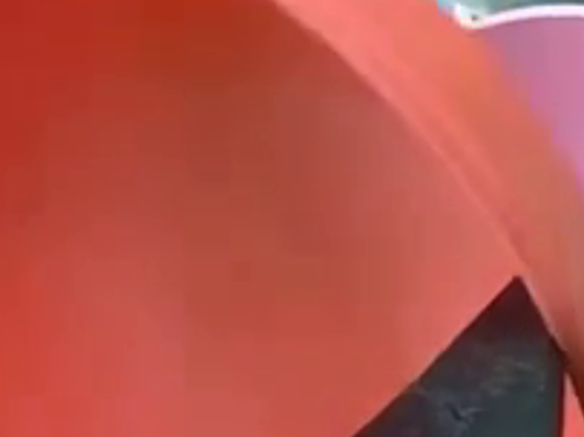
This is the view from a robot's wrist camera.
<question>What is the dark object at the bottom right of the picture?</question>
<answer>A dark, pointed gripper finger</answer>
<question>Camera-wise, point (565, 58) or the red bowl at (18, 191), which is closer?</question>
<answer>The red bowl at (18, 191)</answer>
<question>Tell me the distance from the viewpoint to point (519, 415). A rough figure will do.</question>
<answer>7 cm</answer>
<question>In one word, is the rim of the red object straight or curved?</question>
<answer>Curved</answer>
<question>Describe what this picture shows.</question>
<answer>A blurry close-up of the smooth inside of a red, bowl-like object with a curved rim, with a dark pointed piece at the lower right and a pinkish-purple item with a white edge at the upper right.</answer>
